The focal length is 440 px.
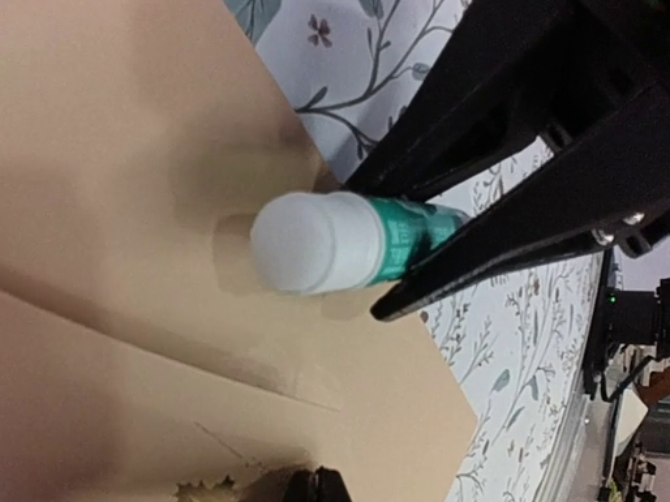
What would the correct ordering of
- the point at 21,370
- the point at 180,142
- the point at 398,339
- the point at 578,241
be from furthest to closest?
the point at 398,339
the point at 578,241
the point at 180,142
the point at 21,370

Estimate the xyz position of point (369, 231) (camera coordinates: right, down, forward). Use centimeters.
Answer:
(0.6, -0.3, 7.8)

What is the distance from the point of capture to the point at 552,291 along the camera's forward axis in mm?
288

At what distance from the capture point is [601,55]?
0.257 ft

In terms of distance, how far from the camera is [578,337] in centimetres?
36.2

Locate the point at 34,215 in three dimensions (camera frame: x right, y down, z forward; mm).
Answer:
(-51, -6, 64)

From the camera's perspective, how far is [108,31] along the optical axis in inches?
2.87

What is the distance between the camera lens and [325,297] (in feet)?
0.379

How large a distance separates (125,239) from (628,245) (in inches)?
5.06

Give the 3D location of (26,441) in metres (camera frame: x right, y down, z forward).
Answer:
(-0.054, 0.033, 0.060)

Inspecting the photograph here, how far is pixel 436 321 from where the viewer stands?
16.1 centimetres

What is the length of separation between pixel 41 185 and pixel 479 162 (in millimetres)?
109

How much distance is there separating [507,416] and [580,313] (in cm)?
19.8

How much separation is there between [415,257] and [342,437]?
5.9cm

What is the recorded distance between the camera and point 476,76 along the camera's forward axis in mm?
84

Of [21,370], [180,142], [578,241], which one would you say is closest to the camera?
[21,370]

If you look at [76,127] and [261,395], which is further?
[261,395]

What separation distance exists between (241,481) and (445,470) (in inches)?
4.25

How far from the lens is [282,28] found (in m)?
0.108

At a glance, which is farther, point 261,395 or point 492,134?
point 492,134

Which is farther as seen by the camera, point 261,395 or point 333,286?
point 261,395

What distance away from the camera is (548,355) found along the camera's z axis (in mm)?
283
